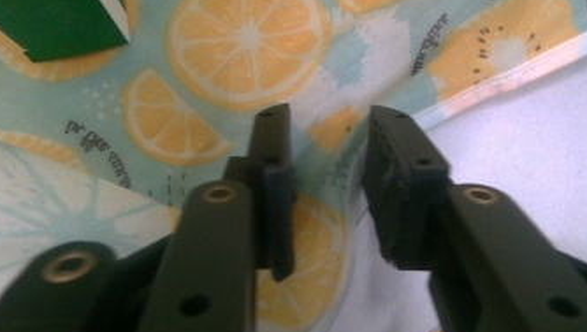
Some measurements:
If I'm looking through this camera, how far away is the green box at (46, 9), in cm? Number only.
10.5
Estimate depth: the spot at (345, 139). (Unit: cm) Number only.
10.7
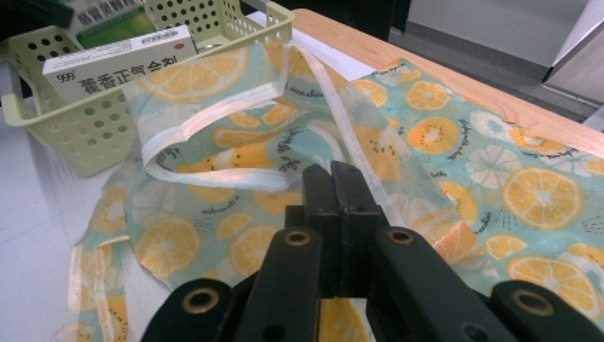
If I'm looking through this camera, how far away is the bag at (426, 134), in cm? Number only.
29.7
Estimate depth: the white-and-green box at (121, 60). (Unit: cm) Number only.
30.2
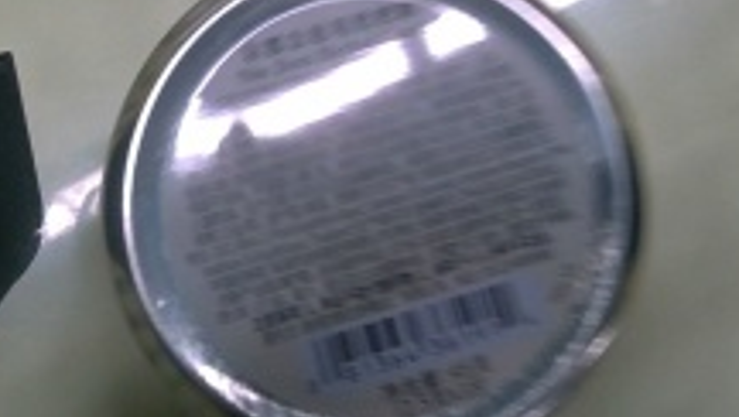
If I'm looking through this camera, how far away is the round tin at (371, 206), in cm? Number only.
9.0
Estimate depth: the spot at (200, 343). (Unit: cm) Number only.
8.8
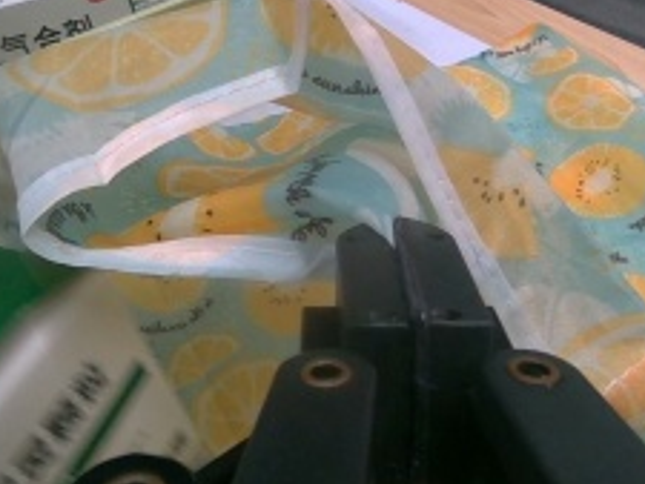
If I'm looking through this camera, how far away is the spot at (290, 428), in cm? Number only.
6.2
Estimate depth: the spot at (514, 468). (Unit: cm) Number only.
6.2
